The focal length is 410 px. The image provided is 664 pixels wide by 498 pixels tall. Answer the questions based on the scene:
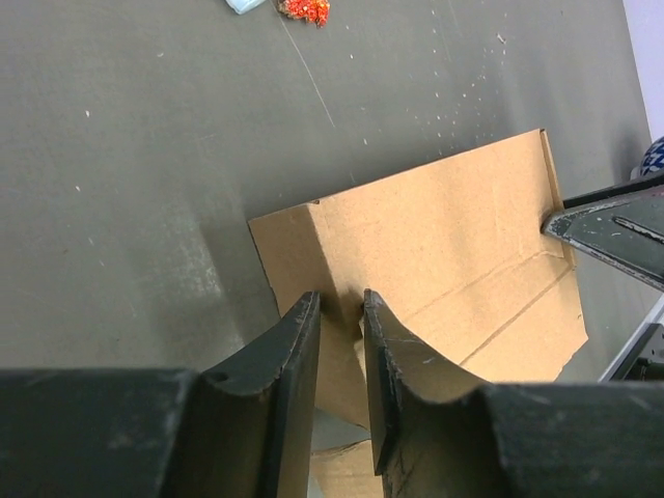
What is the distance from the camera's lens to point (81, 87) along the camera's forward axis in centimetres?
14.4

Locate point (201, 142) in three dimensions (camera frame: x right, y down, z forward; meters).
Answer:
(-0.057, -0.045, 0.169)

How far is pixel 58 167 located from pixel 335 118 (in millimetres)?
127

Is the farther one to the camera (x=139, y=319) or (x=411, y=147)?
(x=411, y=147)

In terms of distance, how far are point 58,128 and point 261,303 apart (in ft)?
0.327

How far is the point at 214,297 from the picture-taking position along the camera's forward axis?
16.6 centimetres

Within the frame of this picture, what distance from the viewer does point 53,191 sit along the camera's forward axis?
13.7 cm

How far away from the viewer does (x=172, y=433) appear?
0.035 meters

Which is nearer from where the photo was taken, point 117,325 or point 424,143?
point 117,325

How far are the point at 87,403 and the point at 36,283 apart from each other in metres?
0.126

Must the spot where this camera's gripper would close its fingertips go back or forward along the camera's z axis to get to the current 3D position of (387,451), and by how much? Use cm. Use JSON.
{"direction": "back", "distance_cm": 6.8}

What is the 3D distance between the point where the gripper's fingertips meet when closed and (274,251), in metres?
0.037

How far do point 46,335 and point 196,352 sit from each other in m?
0.051

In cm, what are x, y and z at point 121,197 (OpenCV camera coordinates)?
(-8.0, -1.9, 14.9)

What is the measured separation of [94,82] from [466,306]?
17.7 cm

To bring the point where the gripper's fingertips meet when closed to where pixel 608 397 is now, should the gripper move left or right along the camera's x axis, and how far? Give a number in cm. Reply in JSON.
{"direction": "right", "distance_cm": 2.1}

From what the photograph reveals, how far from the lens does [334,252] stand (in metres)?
0.143

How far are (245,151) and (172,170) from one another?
3.4 cm

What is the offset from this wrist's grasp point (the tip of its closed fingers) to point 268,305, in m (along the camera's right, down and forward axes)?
(-0.032, 0.006, 0.031)

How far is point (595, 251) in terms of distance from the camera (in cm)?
23.1

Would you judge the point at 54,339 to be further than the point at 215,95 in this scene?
No

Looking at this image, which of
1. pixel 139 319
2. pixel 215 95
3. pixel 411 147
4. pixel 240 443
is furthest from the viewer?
pixel 411 147

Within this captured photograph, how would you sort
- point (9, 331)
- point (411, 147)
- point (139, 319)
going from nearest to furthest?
point (9, 331), point (139, 319), point (411, 147)

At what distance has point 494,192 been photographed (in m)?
0.211

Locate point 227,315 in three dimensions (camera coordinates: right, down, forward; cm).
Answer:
(-4.6, 2.8, 16.9)

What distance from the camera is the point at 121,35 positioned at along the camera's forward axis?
15.4cm

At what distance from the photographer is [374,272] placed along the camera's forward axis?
6.06 inches
